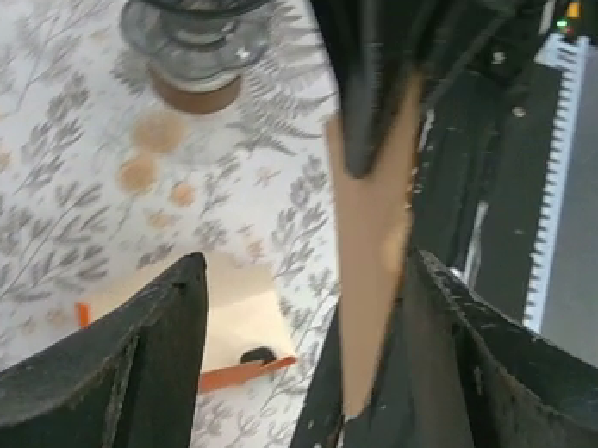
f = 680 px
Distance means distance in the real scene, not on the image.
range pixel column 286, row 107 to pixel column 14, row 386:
494 mm
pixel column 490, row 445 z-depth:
80 mm
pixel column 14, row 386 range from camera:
80 mm
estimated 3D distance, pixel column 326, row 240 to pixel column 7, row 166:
248 mm
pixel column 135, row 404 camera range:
90 mm
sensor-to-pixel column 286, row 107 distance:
559 mm
